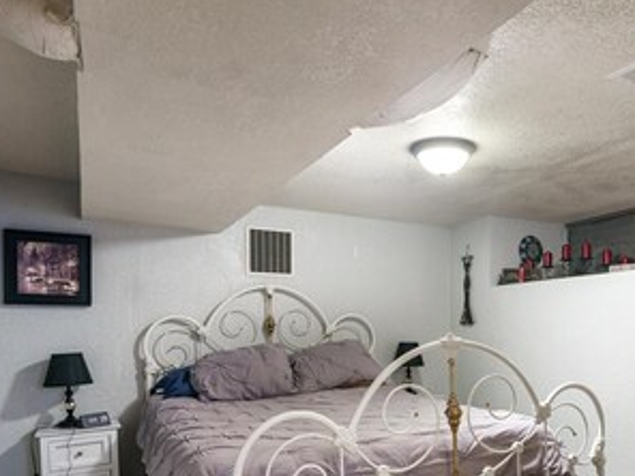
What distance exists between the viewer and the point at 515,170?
322 cm

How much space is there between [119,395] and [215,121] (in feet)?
8.08

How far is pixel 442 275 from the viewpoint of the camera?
4.89m

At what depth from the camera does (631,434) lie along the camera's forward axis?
9.68ft

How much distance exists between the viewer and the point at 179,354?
3.97 metres

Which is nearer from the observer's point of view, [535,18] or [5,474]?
[535,18]

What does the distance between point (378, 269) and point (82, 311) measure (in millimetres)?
2208

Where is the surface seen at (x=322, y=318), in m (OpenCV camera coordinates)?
(0.08, 0.67, 4.38)

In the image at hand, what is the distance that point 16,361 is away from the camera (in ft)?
12.0

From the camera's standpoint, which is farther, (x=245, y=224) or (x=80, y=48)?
(x=245, y=224)

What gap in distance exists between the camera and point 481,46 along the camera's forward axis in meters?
1.85

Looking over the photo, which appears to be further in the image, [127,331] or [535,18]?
[127,331]

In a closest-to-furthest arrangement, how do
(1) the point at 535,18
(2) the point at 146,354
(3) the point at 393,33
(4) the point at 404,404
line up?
(3) the point at 393,33 → (1) the point at 535,18 → (4) the point at 404,404 → (2) the point at 146,354

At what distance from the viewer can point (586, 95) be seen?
7.13 feet

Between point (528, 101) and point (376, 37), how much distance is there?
113 cm

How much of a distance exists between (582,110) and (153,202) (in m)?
2.31

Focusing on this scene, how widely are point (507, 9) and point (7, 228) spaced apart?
3402 mm

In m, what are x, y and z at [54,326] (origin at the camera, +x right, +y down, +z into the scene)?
(-1.60, 0.60, 3.75)

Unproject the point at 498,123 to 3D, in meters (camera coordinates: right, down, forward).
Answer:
(0.88, -0.53, 2.54)

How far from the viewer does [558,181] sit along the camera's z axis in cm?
340

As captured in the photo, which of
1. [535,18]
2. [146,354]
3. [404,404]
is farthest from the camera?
[146,354]

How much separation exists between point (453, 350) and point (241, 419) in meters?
1.31

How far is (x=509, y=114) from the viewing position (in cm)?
243
